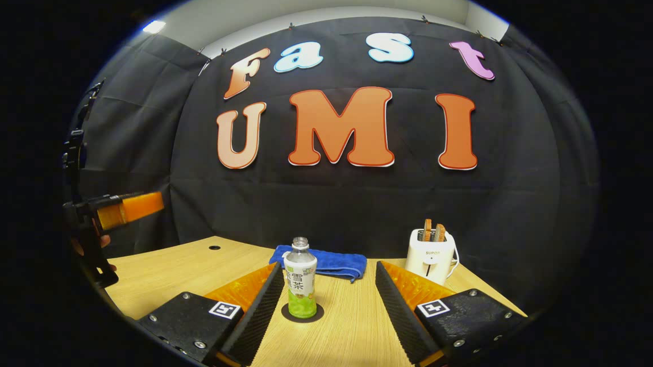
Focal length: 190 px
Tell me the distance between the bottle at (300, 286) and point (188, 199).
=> 80.7cm
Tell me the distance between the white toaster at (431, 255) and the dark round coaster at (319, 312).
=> 27.9cm
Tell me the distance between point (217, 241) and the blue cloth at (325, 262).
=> 52.9cm
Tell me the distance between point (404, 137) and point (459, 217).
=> 34.9cm
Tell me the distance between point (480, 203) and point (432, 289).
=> 57.9cm
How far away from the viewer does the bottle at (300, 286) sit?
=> 26.3cm
